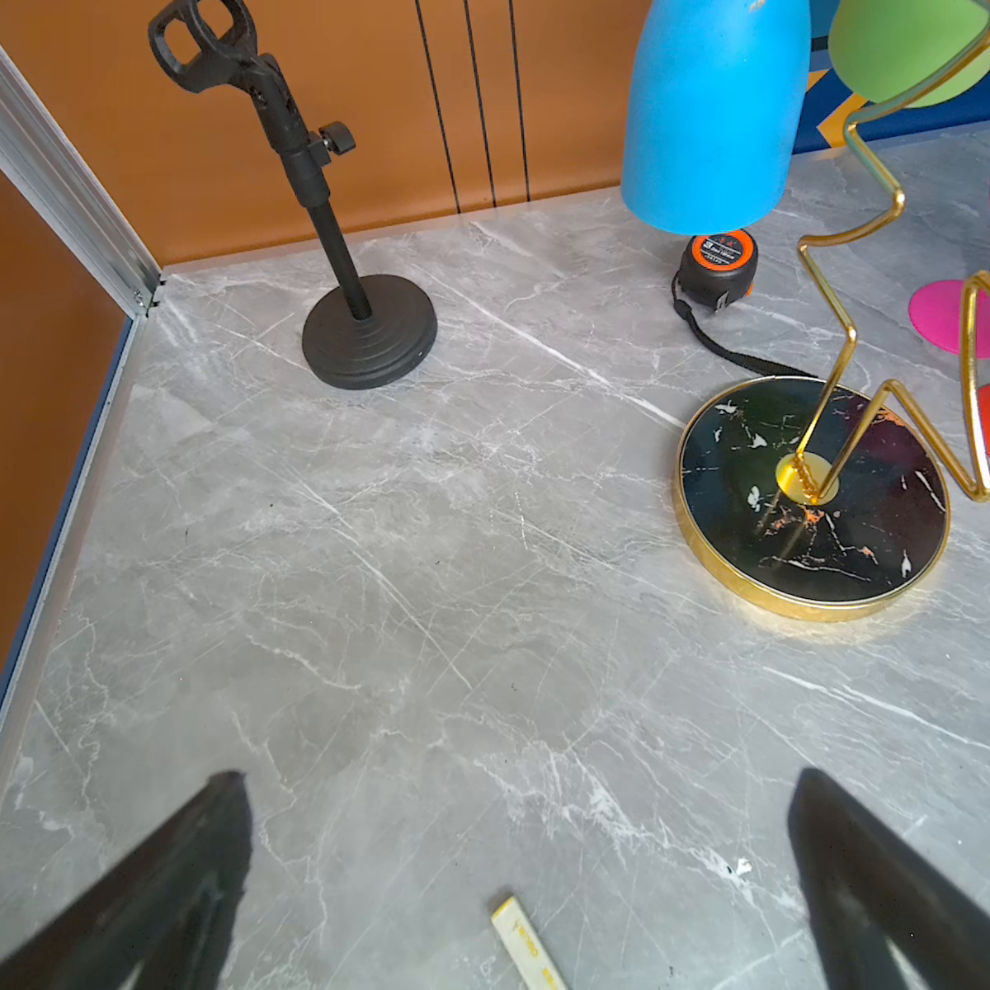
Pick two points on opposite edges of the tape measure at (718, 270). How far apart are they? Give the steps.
Real span ≈ 5.9 cm
Endpoints: (676, 277), (757, 265)
Apparent span = √((757 − 676)² + (277 − 265)²) = 82 px
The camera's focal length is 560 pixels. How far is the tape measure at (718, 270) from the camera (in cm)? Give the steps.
Depth = focal length × real span / apparent span = 560 × 5.9 / 82 = 40.3 cm
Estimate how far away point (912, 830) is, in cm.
26.4
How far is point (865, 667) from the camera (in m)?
0.30
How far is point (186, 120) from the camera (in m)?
0.48
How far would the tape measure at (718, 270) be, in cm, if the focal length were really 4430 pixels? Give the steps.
Depth = focal length × real span / apparent span = 4430 × 5.9 / 82 = 318.7 cm
